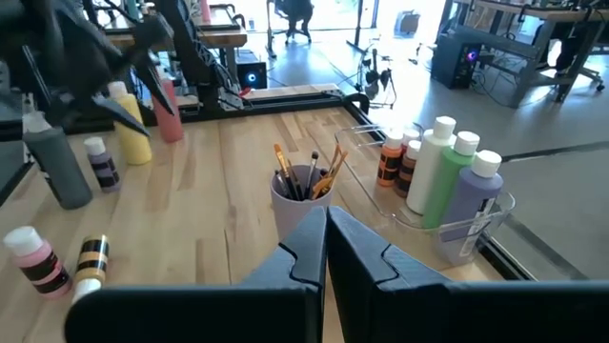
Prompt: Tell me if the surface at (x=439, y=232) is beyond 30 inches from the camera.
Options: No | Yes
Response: No

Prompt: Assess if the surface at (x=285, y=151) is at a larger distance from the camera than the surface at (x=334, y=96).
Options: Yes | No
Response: No

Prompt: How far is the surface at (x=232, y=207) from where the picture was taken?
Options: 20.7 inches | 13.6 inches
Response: 20.7 inches

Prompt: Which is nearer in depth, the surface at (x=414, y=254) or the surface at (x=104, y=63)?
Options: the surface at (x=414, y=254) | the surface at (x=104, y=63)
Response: the surface at (x=104, y=63)

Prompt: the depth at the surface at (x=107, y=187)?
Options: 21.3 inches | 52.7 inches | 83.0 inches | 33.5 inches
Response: 21.3 inches

